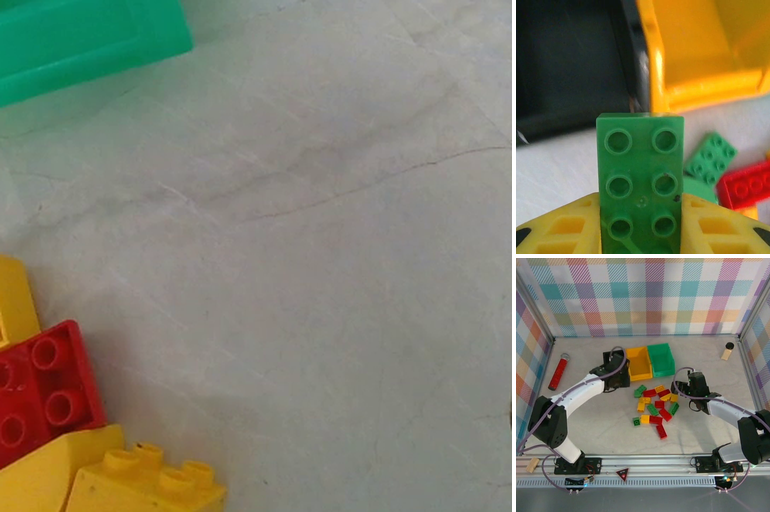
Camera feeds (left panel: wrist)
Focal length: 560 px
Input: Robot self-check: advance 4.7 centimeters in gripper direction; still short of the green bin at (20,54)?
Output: yes
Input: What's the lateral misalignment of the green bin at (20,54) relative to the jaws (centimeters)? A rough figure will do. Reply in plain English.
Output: The lateral move that lines the hand up with the green bin at (20,54) is 7 centimeters to the left.
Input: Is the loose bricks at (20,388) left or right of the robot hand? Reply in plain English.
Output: Aligning the TCP with the loose bricks at (20,388) requires a shift to the left.
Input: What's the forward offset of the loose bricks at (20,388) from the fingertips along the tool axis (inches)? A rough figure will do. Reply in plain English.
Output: For the fingertips to be even with the loose bricks at (20,388), the arm must advance 2 inches.
